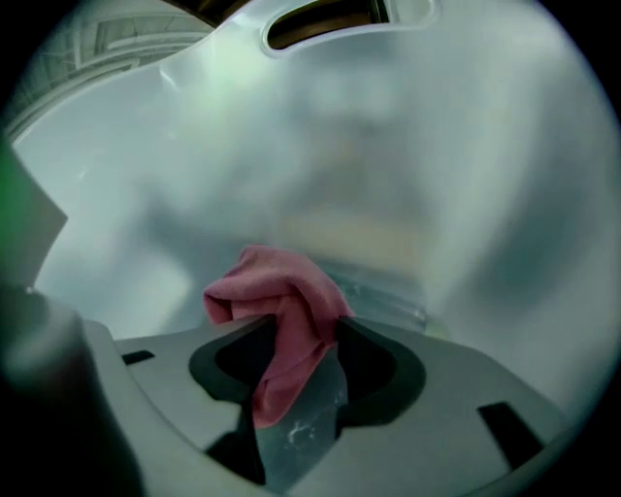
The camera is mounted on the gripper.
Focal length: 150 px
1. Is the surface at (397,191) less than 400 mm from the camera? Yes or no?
yes
